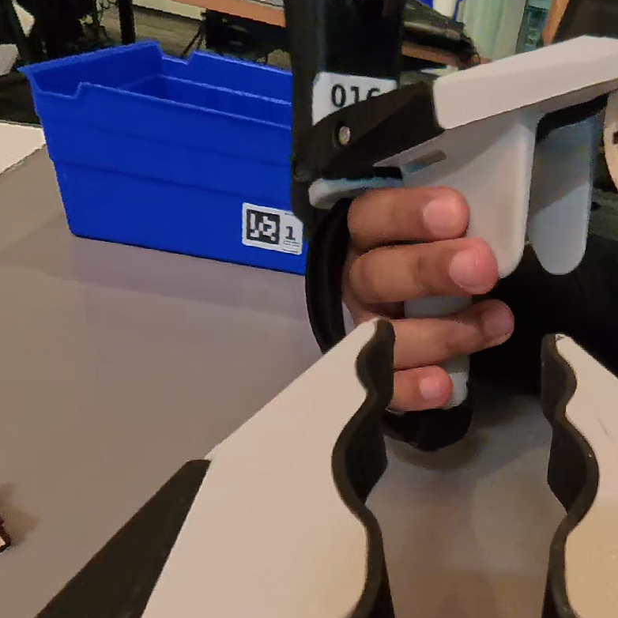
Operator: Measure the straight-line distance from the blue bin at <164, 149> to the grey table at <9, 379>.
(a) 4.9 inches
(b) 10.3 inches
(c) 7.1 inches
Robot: c
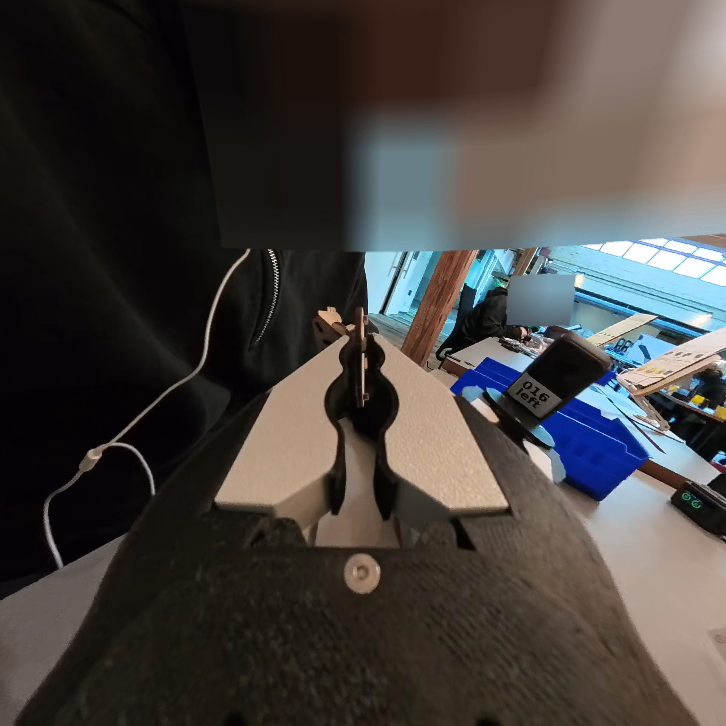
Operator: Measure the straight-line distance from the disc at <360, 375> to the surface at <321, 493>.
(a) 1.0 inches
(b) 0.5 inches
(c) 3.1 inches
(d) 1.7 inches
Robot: c
